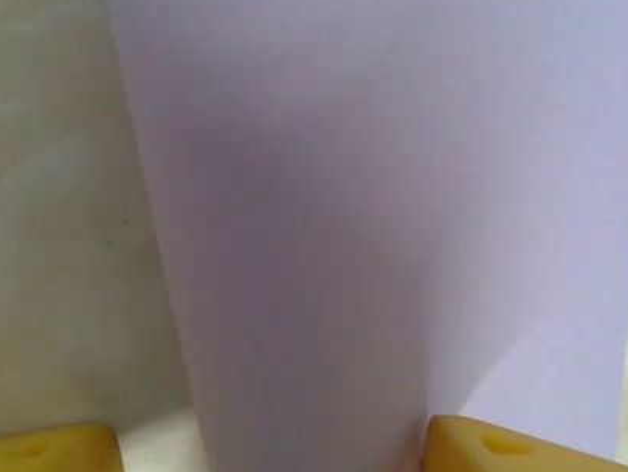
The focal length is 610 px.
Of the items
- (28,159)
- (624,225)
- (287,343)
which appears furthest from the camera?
(624,225)

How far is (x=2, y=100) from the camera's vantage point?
0.222 feet

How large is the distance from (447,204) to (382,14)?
0.03m

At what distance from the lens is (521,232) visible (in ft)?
0.36

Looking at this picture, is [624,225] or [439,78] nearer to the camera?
[439,78]

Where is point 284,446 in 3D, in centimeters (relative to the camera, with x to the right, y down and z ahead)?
(-0.5, 3.3, 9.8)

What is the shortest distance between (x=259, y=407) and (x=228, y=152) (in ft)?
0.13

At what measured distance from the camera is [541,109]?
0.10 m

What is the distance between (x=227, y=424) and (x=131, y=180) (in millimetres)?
41

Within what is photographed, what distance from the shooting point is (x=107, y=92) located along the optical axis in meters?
0.07

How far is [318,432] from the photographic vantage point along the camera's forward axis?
9.9 centimetres

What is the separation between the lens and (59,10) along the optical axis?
0.07 metres

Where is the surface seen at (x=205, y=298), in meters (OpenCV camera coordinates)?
(-0.015, 0.009, 0.086)

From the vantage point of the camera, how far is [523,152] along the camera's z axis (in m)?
0.10

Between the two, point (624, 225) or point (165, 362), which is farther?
point (624, 225)

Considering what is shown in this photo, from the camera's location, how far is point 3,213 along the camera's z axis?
0.07 m

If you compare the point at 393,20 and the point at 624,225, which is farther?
the point at 624,225

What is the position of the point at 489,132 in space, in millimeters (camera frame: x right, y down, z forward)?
(27, -16, 98)

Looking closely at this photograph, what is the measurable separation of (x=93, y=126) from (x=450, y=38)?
5.2cm

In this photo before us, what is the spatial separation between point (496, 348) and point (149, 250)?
0.07 m

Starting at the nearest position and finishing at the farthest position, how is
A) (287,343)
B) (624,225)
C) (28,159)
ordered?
1. (28,159)
2. (287,343)
3. (624,225)

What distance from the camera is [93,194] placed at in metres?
0.08
